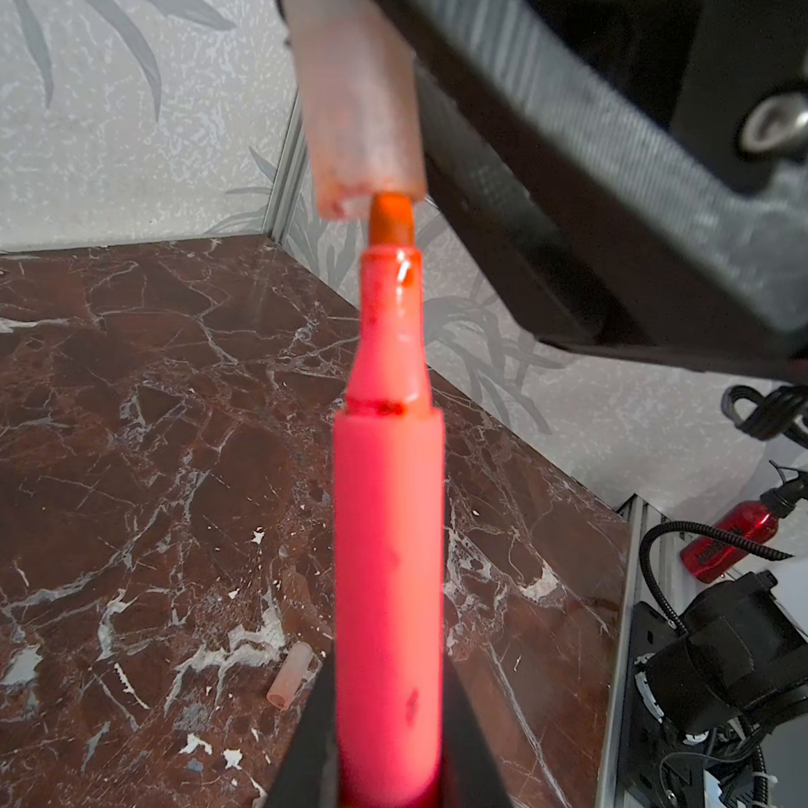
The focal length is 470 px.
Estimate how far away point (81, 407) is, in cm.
39.0
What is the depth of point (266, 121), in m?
0.71
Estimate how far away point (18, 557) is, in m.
0.29
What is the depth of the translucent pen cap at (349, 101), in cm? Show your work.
True size ≈ 1.5 cm
Opposite edges: (302, 110), (415, 90)
Size in the image = √((415 - 302)² + (110 - 90)²) = 115 px
Depth = focal length · true size / size in the image = 470 · 1.5 / 115 = 6.1 cm
